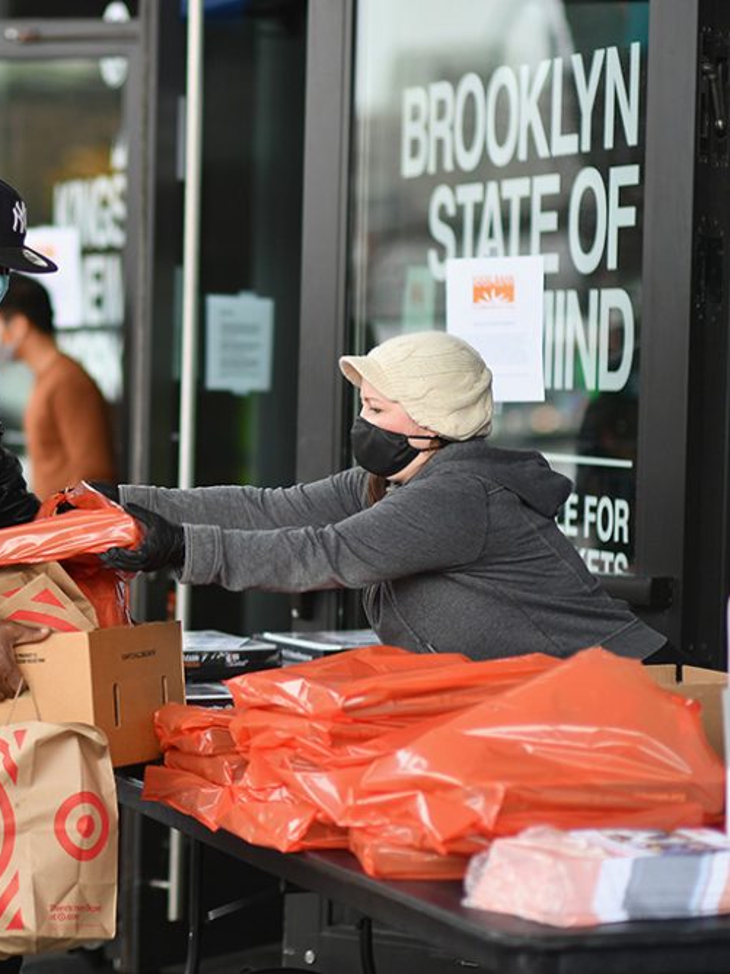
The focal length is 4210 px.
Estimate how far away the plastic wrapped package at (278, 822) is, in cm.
643.4
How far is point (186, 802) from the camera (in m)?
7.12
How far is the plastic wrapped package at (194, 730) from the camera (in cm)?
728.1
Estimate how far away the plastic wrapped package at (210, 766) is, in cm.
710.5
